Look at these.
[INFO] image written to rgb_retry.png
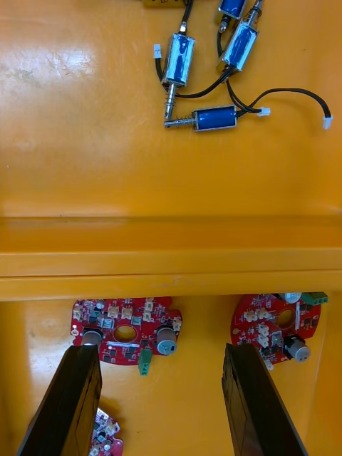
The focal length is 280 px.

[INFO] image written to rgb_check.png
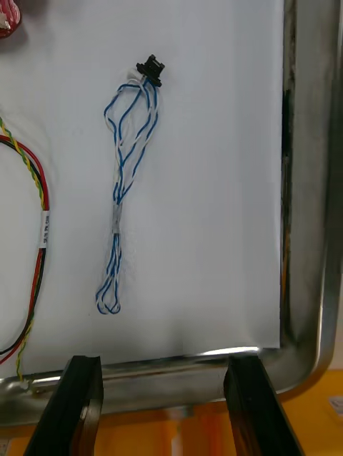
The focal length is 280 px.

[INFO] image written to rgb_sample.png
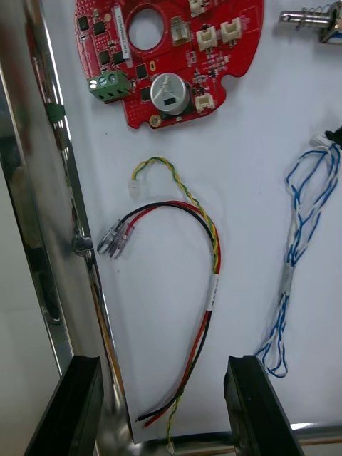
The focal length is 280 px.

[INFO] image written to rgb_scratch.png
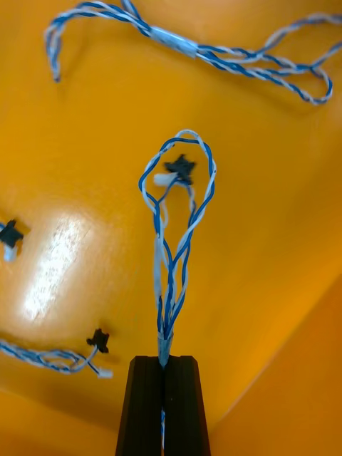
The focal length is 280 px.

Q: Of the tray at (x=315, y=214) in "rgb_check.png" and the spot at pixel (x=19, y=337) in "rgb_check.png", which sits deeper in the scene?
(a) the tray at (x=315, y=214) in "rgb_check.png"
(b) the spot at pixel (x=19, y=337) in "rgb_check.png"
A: (b) the spot at pixel (x=19, y=337) in "rgb_check.png"
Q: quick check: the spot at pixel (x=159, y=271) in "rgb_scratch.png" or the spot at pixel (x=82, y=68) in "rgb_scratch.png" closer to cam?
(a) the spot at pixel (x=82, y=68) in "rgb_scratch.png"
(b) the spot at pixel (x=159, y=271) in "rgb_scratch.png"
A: (a) the spot at pixel (x=82, y=68) in "rgb_scratch.png"
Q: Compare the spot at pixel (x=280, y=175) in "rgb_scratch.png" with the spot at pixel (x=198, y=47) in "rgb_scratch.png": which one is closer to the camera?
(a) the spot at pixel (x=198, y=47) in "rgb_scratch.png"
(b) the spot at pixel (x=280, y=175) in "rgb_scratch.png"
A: (a) the spot at pixel (x=198, y=47) in "rgb_scratch.png"
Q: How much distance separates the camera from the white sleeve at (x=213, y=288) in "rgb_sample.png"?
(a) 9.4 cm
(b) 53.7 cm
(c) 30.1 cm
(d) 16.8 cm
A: (d) 16.8 cm
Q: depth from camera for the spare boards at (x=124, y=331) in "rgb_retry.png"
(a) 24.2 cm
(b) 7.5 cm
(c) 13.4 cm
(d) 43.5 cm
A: (a) 24.2 cm
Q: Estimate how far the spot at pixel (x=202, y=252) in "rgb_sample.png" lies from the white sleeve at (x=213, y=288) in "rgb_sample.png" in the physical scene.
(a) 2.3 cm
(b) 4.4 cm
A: (a) 2.3 cm
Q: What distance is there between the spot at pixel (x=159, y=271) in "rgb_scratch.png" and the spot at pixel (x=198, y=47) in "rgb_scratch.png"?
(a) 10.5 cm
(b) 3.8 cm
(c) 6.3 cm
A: (a) 10.5 cm
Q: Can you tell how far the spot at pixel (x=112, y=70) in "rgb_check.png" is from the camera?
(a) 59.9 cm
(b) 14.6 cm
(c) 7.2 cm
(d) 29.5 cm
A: (b) 14.6 cm
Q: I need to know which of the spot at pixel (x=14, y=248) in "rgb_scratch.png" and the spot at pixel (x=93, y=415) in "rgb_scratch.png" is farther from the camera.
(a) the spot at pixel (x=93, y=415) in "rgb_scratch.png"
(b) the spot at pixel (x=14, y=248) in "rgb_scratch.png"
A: (a) the spot at pixel (x=93, y=415) in "rgb_scratch.png"
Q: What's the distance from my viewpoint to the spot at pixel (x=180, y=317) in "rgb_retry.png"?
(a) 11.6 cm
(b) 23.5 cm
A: (b) 23.5 cm
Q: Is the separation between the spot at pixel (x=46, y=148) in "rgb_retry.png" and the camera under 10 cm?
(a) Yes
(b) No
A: (b) No
